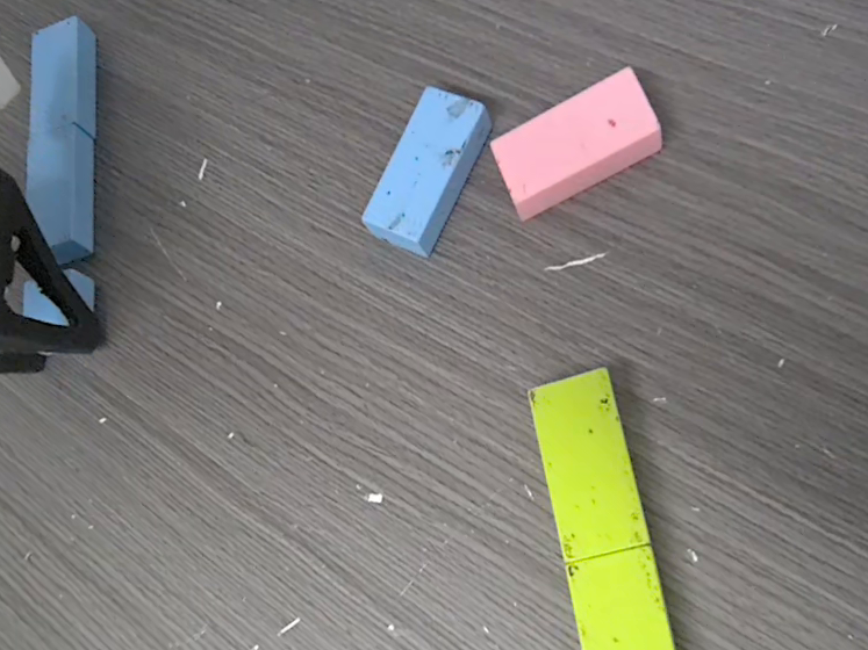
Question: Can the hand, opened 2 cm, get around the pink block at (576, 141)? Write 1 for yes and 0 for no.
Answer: 0

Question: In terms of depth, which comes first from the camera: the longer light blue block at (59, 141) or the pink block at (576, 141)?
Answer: The pink block.

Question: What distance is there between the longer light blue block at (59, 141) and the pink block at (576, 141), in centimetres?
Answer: 25.9 cm.

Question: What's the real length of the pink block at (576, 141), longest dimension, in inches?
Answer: 2.4 in.

